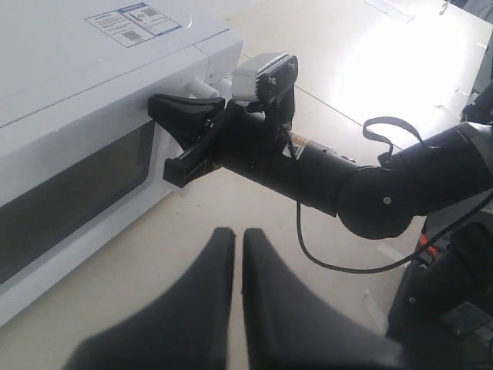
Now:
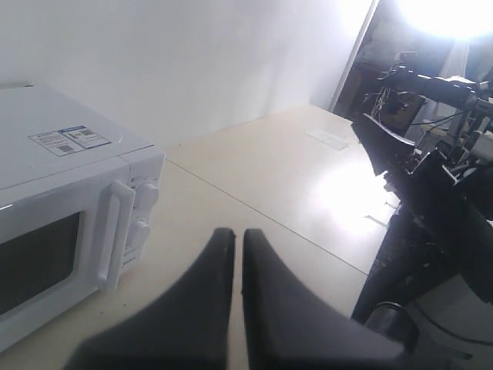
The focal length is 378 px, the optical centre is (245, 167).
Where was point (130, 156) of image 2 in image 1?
[207, 45]
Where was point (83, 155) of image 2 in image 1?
[154, 45]
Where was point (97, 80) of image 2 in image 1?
out of view
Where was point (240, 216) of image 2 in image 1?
[303, 107]
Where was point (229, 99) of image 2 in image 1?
out of view
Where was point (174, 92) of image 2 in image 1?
out of view
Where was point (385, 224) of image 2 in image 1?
[458, 115]
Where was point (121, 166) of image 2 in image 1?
[199, 59]
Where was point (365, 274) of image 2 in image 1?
hidden
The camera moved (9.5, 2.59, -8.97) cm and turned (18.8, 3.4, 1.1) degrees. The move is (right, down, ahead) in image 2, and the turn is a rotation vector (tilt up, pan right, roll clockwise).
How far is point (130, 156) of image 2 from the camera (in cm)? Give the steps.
Same point in image 1: (207, 45)
Lens distortion: small
With the camera's turn undone = (207, 45) rotated by (-18.8, -3.4, -1.1) degrees = (185, 174)
Shift in x = 185 − 130 = 55 px
Pixels from centre = 185 − 245 = -60 px
Depth = (focal length × move right − pixels from centre × move ahead) / shift = (378 × 9.5 − (-60) × (-8.97)) / 55 = (3591 − 538.2) / 55 = 3052.8 / 55 = 55.5 cm
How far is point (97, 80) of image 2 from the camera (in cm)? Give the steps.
Same point in image 1: out of view, so can't triangulate
Depth by eye ≈ 83.8 cm
